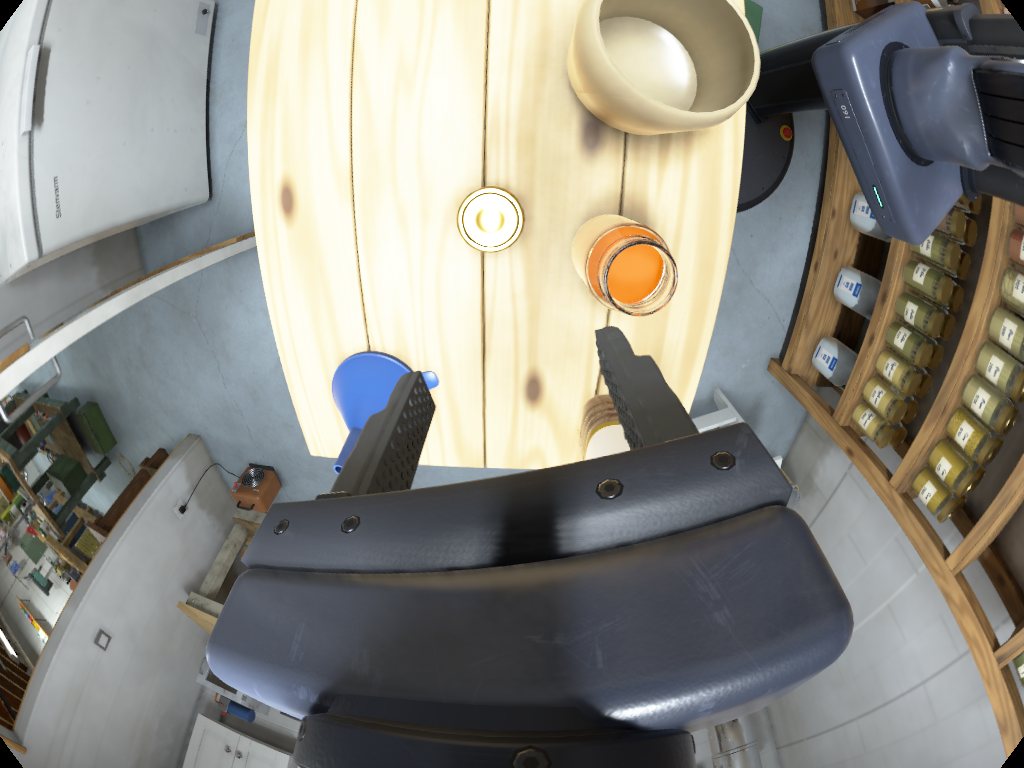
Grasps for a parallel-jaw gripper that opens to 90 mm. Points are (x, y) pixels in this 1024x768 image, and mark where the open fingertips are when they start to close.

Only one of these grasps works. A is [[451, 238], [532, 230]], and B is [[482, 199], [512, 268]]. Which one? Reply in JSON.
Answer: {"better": "A", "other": "finger_hits_object"}

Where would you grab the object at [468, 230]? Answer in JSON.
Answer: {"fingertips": [[453, 195], [527, 242]]}

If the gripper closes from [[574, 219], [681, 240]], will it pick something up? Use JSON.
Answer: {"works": false, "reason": "slips"}

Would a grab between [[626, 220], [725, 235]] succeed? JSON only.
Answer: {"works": false, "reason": "finger_hits_object"}

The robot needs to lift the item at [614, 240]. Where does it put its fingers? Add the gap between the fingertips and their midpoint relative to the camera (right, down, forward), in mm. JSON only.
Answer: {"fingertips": [[607, 315], [642, 216]], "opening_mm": 83, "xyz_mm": [85, -88, 265]}

